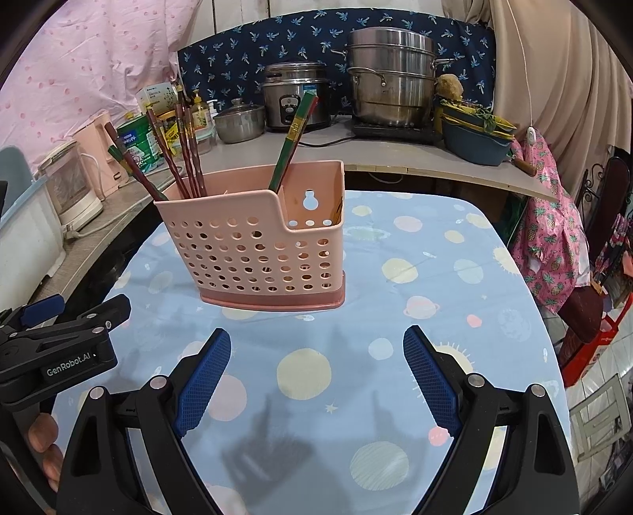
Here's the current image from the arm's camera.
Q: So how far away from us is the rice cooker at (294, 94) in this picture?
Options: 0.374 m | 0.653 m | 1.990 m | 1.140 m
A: 0.653 m
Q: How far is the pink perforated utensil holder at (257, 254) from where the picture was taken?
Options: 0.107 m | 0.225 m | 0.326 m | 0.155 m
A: 0.225 m
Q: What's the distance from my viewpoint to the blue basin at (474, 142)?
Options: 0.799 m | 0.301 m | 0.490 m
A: 0.490 m
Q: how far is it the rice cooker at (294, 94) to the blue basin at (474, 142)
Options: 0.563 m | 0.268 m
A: 0.563 m
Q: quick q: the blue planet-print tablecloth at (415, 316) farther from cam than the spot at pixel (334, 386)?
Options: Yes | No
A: Yes
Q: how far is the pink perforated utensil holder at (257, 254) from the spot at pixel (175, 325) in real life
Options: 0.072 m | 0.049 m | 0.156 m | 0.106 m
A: 0.156 m
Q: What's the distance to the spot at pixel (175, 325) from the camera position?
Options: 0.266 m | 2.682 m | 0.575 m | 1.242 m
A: 0.266 m
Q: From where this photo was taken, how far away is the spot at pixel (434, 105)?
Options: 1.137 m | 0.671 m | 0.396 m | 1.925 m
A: 0.671 m
